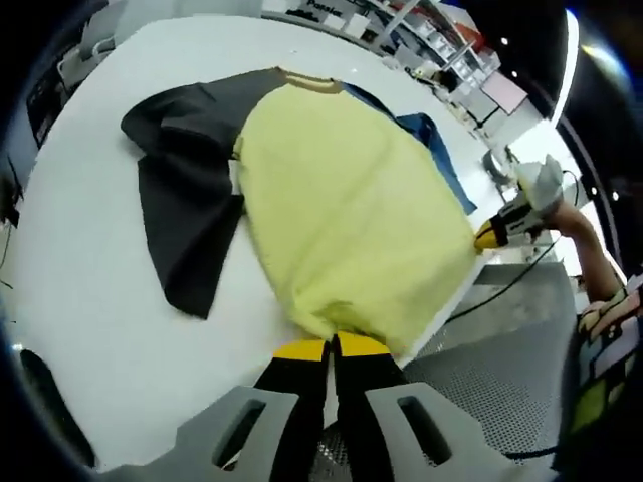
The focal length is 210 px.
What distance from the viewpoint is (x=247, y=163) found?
0.148 metres

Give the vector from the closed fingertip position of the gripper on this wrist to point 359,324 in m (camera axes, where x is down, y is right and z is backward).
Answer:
(0.001, 0.023, 0.000)

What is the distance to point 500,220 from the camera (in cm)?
26.4

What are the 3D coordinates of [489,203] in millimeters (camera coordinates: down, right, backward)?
(-112, 480, -486)

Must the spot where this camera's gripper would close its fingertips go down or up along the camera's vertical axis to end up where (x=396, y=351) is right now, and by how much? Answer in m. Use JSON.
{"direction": "down", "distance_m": 0.030}

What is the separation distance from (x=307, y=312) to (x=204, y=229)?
0.267 feet

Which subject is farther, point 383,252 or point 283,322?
point 383,252

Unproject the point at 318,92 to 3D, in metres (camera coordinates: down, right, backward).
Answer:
(-0.224, -0.012, -0.265)

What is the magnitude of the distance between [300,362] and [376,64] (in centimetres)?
109.8

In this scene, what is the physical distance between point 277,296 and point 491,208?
62.6 centimetres

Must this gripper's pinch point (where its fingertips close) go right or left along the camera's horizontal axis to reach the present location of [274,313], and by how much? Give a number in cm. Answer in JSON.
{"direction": "left", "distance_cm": 2.9}

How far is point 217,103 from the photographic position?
16.5 centimetres

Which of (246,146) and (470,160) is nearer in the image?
(246,146)

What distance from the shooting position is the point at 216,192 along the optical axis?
12.9 centimetres

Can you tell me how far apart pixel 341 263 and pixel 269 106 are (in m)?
0.189

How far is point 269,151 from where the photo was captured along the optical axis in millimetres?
162

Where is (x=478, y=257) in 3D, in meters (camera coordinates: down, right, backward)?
(0.026, 0.245, -0.280)

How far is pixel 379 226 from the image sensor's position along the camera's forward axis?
7.24 inches

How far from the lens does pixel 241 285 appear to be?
12.0cm

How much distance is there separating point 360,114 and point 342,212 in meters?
0.216

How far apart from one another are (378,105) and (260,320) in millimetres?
413

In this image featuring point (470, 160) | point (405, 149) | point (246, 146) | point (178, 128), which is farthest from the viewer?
point (470, 160)

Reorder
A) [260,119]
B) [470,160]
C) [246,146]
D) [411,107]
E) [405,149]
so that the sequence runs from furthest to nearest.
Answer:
[470,160]
[411,107]
[405,149]
[260,119]
[246,146]

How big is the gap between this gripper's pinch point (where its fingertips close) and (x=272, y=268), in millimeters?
45

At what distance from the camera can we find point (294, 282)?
0.126 m

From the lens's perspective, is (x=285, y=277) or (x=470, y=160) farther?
(x=470, y=160)

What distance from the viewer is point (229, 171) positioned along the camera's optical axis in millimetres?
143
